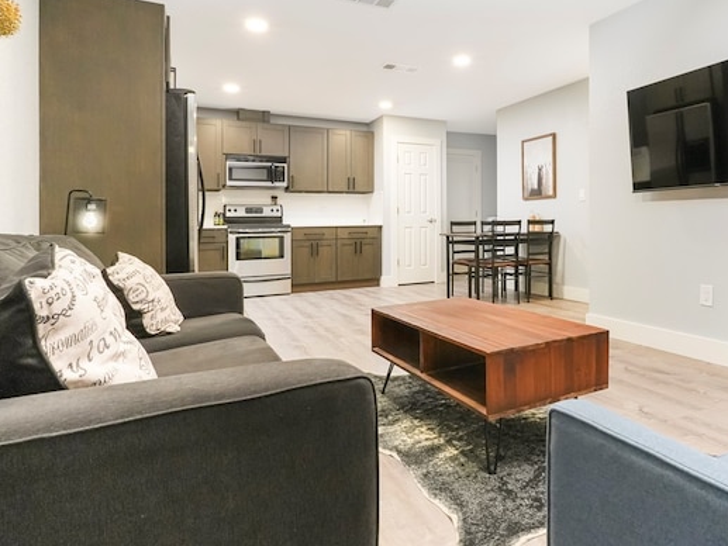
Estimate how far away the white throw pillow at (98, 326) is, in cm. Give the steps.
Endpoints: (53, 245), (128, 382)
True size: about 28.0 cm
Apparent size = sqrt((128 - 53)^2 + (382 - 245)^2) = 156 px
Focal length: about 520 px
Depth = focal length * true size / apparent size = 520 * 28.0 / 156 = 93.3 cm
